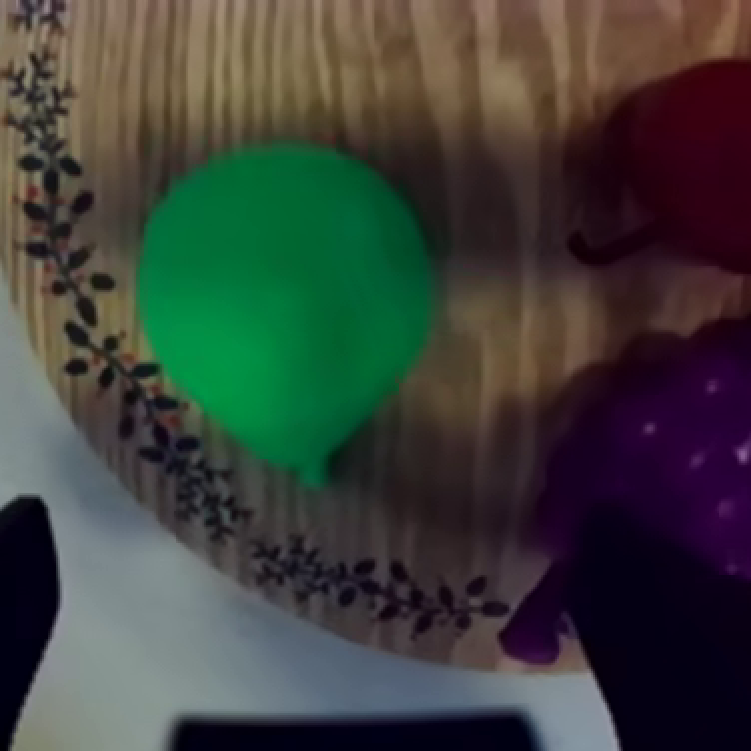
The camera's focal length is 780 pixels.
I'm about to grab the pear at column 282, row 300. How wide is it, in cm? roughly 7.0 centimetres
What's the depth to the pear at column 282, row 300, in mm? I'd say 163 millimetres.
